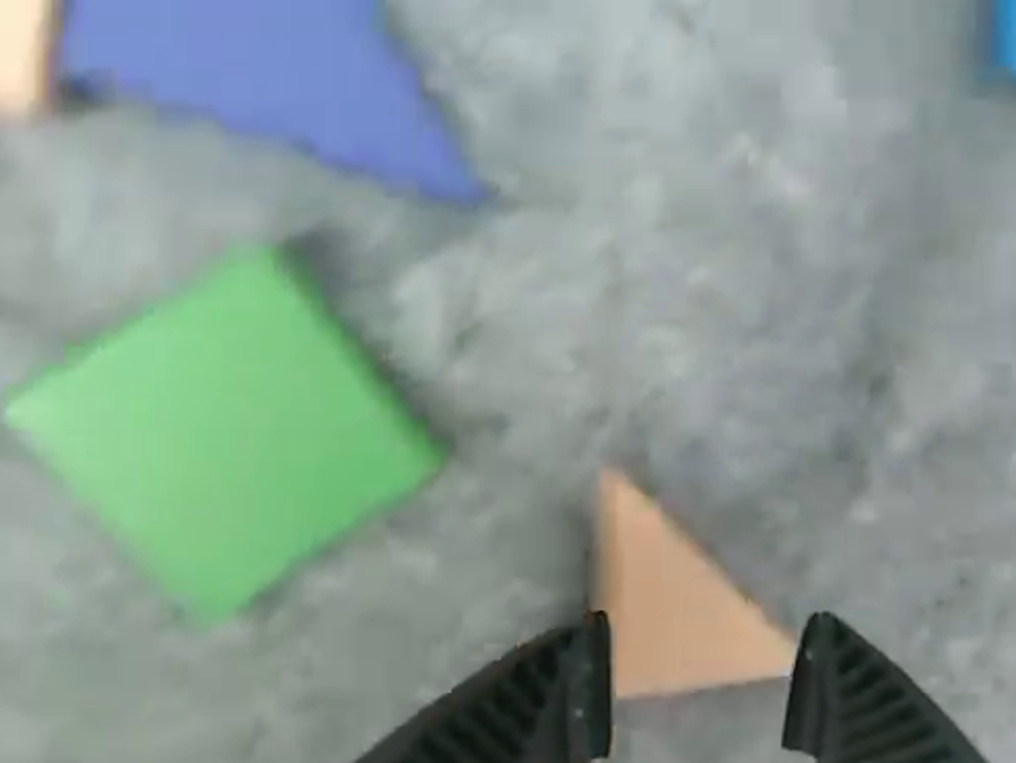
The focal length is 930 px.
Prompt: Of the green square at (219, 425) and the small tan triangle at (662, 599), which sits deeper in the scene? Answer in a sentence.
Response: Of the green square at (219, 425) and the small tan triangle at (662, 599), the one farther from the camera is the small tan triangle.

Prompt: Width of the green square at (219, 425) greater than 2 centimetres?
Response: yes

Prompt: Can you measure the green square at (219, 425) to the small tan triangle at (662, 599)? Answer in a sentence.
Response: As the crow flies, the green square at (219, 425) to the small tan triangle at (662, 599) is 0.065 metres.

